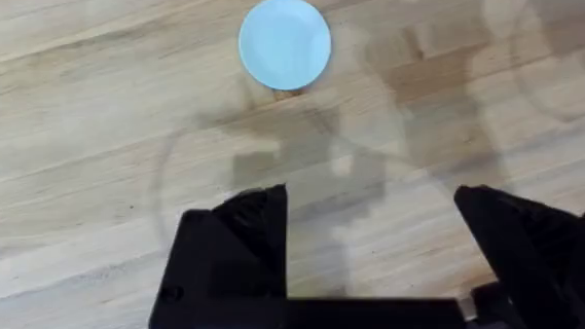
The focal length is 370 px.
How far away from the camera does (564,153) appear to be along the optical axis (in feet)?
1.69

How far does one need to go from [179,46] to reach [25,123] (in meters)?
0.21

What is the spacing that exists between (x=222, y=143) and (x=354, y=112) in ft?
0.57

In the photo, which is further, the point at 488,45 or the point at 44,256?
the point at 488,45

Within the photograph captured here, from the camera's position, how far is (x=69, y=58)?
452 mm

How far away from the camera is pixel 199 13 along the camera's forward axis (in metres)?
0.46

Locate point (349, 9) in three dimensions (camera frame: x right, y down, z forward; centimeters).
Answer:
(7.2, -19.7, 48.0)

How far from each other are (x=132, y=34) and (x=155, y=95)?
0.257 feet

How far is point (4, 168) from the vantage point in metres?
0.45

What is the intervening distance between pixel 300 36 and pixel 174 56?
15.9 centimetres

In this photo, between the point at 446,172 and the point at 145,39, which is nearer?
the point at 145,39

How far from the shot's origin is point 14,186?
45.4 cm

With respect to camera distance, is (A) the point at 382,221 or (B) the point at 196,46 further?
(A) the point at 382,221

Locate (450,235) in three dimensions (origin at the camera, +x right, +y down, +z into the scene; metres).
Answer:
(0.213, 0.096, 0.507)

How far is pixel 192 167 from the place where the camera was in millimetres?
472

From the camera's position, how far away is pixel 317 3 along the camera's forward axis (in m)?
0.48

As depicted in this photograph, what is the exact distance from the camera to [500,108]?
1.653 ft

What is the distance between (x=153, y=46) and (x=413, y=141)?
35.2cm

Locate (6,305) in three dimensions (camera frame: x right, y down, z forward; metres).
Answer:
(-0.356, 0.176, 0.460)

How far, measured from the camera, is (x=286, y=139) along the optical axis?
0.48m

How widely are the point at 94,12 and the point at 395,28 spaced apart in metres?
0.38
